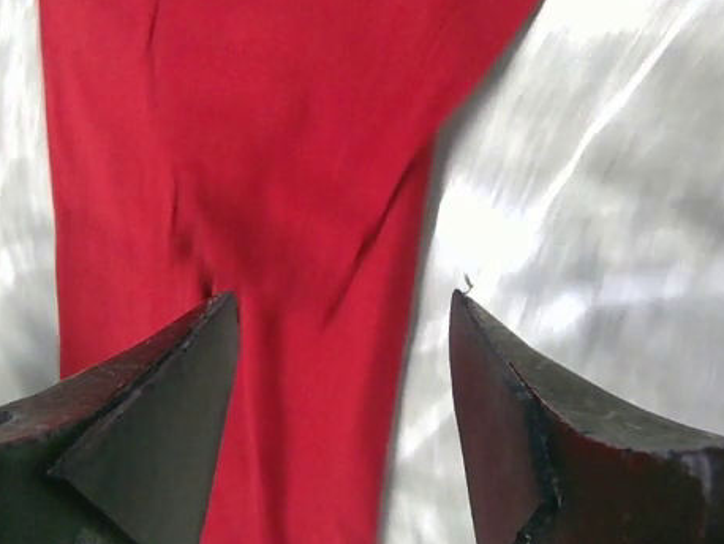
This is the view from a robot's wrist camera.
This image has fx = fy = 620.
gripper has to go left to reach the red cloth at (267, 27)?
yes

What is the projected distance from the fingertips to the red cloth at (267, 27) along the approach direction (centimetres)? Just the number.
13.5

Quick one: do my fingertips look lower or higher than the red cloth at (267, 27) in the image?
lower

